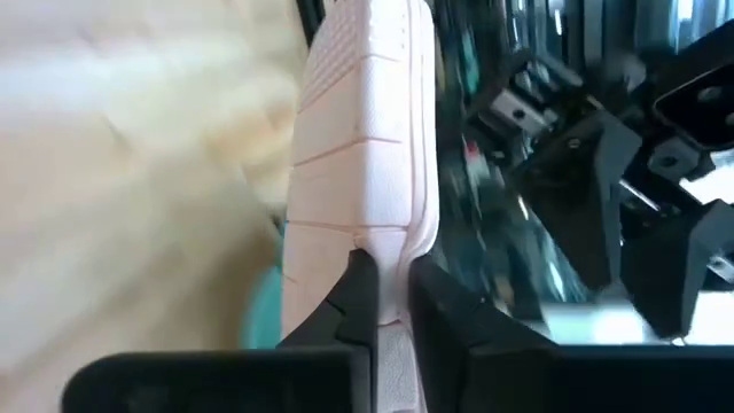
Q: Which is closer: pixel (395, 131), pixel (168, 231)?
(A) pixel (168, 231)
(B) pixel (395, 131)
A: B
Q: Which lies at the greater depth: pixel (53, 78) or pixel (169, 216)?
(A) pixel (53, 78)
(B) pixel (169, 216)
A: B
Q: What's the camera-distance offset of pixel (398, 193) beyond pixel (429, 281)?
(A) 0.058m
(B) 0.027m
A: B
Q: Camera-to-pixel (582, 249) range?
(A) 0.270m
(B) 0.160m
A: B
